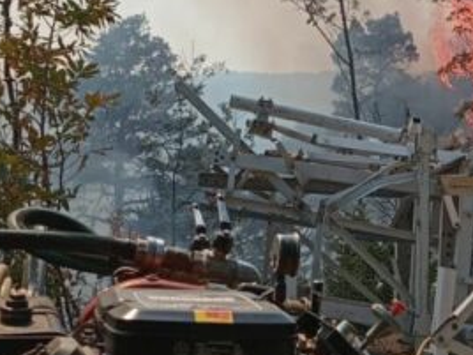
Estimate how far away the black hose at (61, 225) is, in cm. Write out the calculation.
Edge pixels: (9, 215), (115, 265)
Physical size: about 32.0 cm
Size in the image = sqrt((115 - 9)^2 + (265 - 215)^2) = 117 px
Focal length: about 990 px
Depth = focal length * physical size / size in the image = 990 * 32.0 / 117 = 270.8 cm
